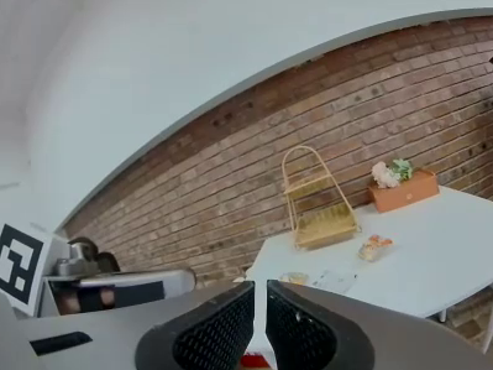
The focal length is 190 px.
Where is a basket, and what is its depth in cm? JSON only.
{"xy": [319, 201], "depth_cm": 81.7}
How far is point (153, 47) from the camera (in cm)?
72.8
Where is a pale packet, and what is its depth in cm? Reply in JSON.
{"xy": [375, 246], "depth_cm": 39.6}
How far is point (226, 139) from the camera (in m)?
0.880
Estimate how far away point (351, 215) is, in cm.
62.1
